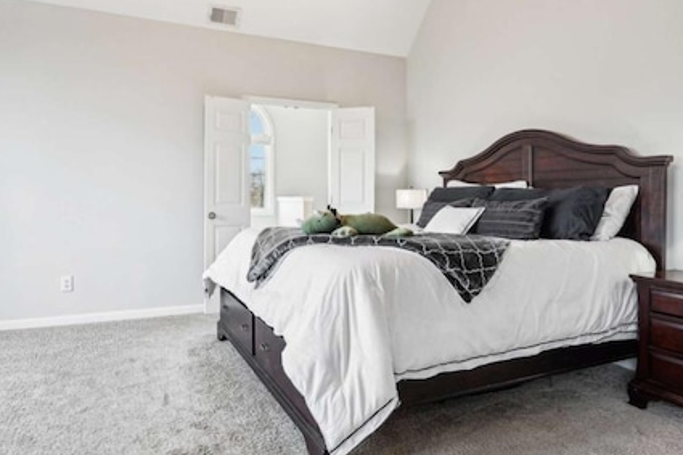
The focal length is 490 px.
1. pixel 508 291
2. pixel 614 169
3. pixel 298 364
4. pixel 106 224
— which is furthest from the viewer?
pixel 106 224

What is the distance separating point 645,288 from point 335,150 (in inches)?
126

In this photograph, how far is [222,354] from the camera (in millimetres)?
3404

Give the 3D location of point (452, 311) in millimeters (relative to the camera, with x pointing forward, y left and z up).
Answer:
(2196, -482, -360)

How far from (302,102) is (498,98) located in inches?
75.1

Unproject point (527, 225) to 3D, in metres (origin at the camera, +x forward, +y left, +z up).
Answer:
(3.01, -1.12, 0.02)

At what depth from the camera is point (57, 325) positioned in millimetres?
4134

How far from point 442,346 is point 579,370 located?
1.19 metres

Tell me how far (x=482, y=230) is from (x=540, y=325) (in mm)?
890

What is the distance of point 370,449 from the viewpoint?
214cm

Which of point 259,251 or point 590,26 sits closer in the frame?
point 259,251

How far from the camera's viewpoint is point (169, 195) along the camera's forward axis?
14.7 feet

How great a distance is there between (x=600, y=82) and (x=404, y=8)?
2.35 metres

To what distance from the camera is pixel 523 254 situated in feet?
8.16

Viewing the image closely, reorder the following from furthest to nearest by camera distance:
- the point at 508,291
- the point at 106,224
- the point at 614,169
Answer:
the point at 106,224, the point at 614,169, the point at 508,291

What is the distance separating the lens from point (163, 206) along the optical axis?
4.46 meters

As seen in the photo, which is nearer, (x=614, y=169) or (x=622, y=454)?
(x=622, y=454)

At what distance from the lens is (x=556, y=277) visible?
2523mm

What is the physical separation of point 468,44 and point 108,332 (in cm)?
397

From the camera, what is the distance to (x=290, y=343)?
202 centimetres

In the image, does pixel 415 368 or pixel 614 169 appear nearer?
pixel 415 368

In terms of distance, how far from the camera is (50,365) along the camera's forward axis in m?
3.16

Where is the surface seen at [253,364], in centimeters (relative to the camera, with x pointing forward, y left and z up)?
(279, 49, -75)
